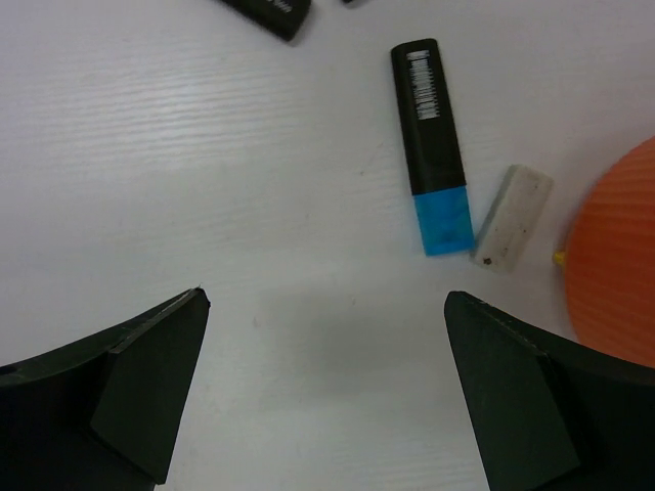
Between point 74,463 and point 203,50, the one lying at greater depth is point 203,50.
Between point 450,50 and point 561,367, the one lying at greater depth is point 450,50.
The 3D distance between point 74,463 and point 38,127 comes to 0.19 m.
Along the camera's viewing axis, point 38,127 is 0.20 m out.
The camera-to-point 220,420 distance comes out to 0.23 m.
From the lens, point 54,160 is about 0.21 m away.
